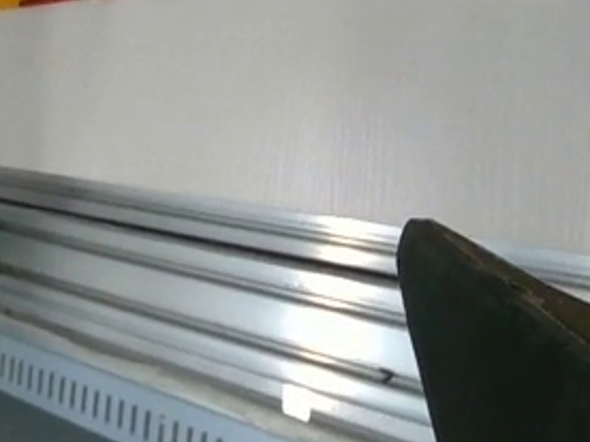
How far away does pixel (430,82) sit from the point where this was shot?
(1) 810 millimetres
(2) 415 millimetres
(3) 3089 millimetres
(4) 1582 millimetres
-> (2)
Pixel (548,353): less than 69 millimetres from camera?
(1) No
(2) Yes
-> (1)
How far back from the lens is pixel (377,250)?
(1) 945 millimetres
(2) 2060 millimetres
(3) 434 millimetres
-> (3)
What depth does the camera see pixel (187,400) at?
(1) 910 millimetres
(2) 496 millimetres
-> (2)
